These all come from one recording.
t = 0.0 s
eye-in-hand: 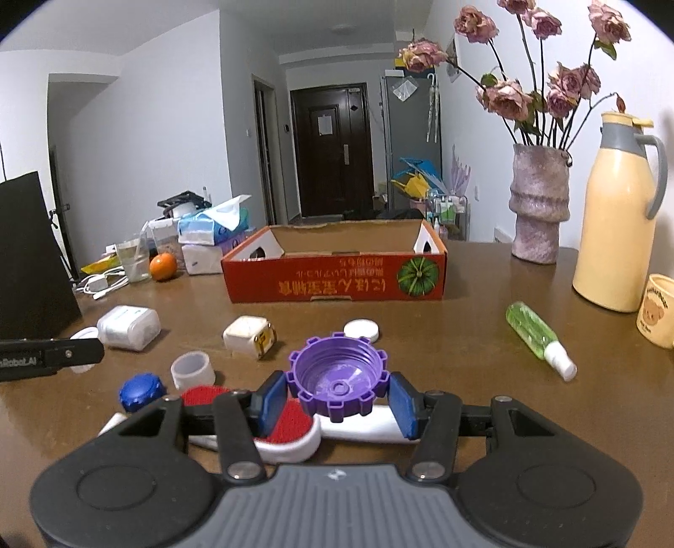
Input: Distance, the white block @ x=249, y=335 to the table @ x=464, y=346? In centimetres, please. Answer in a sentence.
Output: My estimate is 23.5 centimeters.
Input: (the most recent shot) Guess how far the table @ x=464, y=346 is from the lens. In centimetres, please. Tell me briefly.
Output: About 32.9 centimeters.
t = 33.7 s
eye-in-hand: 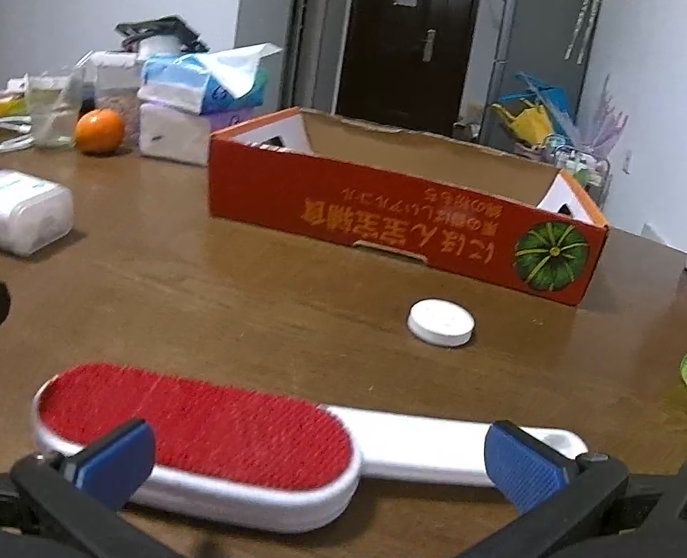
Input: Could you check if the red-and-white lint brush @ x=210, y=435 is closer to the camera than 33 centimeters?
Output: Yes
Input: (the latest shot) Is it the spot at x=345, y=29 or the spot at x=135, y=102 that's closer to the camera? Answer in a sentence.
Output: The spot at x=135, y=102 is the nearer one.
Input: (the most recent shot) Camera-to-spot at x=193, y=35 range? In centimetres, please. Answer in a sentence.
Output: The spot at x=193, y=35 sits about 60.3 centimeters away.
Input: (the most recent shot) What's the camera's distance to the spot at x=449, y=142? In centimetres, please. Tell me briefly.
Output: 56.6 centimeters from the camera.
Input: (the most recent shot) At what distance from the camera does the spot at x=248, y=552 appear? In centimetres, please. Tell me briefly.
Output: Looks like 15.9 centimeters.
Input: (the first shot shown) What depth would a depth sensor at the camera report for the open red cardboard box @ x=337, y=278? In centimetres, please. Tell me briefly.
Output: Estimated at 43.3 centimeters.
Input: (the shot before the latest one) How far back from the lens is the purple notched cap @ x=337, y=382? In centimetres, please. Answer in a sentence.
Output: I'd estimate 14.8 centimeters.
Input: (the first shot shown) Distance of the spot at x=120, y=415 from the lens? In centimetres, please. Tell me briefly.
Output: About 22.1 centimeters.
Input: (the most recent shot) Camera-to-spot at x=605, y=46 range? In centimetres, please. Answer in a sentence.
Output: That's 221.8 centimeters.
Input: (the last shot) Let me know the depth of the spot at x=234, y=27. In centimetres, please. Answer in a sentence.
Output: I'd estimate 256.1 centimeters.
